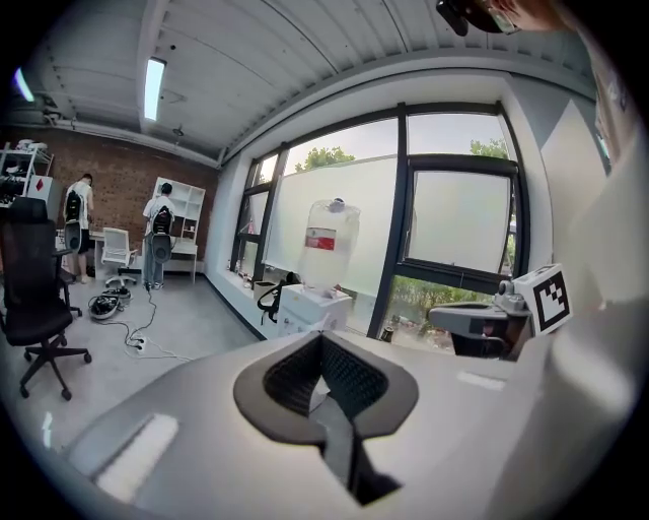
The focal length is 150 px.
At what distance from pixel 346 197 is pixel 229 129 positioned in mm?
2570

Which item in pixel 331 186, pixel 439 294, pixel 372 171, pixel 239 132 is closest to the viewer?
pixel 439 294

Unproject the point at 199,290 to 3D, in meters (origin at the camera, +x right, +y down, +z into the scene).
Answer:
(-2.220, 0.579, 2.293)

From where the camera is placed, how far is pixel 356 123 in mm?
1401

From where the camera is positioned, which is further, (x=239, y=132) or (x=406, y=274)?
(x=239, y=132)

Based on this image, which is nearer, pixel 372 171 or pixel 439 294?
pixel 439 294

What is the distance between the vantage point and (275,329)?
1.386 meters

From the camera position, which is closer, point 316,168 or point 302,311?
point 302,311

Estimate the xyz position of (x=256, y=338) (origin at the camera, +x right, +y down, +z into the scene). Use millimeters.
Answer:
(-774, 929, 1582)

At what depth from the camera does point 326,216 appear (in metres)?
0.723

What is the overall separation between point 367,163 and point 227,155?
2.970 m

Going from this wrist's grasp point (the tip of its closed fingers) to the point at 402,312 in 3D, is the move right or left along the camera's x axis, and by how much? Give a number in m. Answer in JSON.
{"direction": "right", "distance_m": 0.624}

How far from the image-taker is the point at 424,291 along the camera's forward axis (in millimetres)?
1029

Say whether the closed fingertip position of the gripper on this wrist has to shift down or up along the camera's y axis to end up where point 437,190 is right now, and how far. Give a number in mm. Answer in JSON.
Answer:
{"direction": "up", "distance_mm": 583}

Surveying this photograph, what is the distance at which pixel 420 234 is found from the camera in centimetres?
104.3

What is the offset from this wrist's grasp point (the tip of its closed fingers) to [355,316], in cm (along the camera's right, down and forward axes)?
(28.9, 47.2, 122.1)

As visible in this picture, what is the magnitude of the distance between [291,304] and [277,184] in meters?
1.905

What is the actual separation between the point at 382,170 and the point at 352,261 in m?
0.901

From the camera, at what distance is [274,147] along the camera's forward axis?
86.40 inches

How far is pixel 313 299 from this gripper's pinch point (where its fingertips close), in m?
0.610

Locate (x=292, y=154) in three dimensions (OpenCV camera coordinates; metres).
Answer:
(-0.456, -1.571, 2.035)

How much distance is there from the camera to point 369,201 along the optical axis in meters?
1.313

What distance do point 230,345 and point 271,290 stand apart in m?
0.761

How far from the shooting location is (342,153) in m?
1.526

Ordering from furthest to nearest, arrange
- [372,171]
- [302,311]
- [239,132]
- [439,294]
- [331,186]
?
1. [239,132]
2. [331,186]
3. [372,171]
4. [439,294]
5. [302,311]

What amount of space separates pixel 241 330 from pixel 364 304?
1.480 meters

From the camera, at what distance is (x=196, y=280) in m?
2.670
